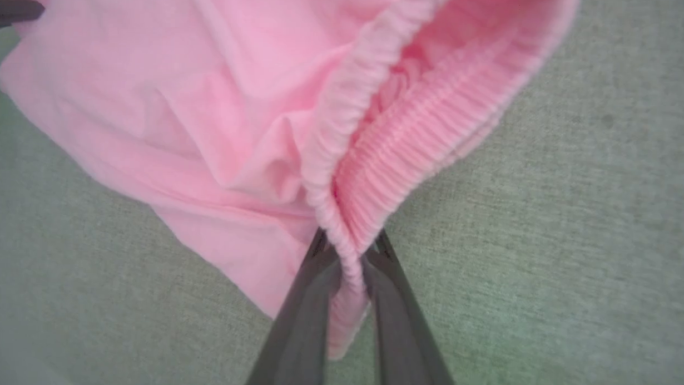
(1) the camera and point column 98, row 329 less than 9.5 in apart? Reply YES or NO.
Solution: YES
(2) Who's closer to the camera, point column 159, row 304 or point column 640, row 141?
Solution: Point column 640, row 141.
(3) What's the depth to point column 177, row 23?
Solution: Looks like 5.1 in.
